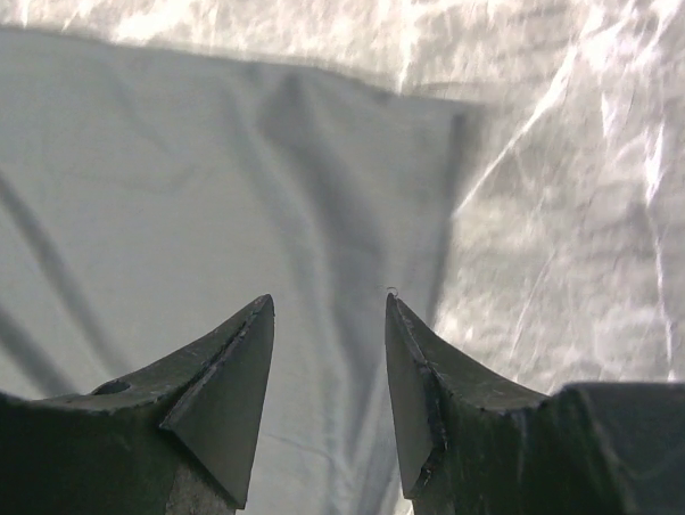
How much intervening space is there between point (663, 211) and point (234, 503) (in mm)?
195

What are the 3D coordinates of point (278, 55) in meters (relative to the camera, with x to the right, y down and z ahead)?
(-0.031, -0.099, 0.217)

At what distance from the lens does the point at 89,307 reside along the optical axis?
0.985 feet

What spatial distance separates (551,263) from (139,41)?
0.785ft

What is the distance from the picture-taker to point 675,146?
17.8cm

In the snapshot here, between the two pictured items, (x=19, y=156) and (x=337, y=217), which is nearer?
(x=337, y=217)

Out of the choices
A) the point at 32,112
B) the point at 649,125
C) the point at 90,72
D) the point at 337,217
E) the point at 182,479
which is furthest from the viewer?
the point at 32,112

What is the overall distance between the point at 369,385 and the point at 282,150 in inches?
5.34

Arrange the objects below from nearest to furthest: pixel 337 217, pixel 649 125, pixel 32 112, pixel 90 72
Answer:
pixel 649 125
pixel 337 217
pixel 90 72
pixel 32 112

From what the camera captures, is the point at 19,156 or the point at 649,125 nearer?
the point at 649,125

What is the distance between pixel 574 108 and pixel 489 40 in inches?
1.80

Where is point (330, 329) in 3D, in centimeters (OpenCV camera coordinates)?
(-0.7, 4.0, 24.8)

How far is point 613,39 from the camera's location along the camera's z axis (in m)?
0.17

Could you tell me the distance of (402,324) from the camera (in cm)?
11.5

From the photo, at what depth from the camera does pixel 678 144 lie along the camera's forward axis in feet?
0.58

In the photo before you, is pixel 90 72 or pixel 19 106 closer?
pixel 90 72

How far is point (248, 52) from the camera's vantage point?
22.1 centimetres

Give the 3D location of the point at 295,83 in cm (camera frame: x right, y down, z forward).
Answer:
(-2.3, -8.5, 21.8)

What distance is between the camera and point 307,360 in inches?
10.17

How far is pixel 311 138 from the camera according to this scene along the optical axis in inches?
8.78

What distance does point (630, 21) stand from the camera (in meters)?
0.17

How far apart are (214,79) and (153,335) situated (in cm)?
16.5

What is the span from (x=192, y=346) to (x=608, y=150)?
0.591 ft
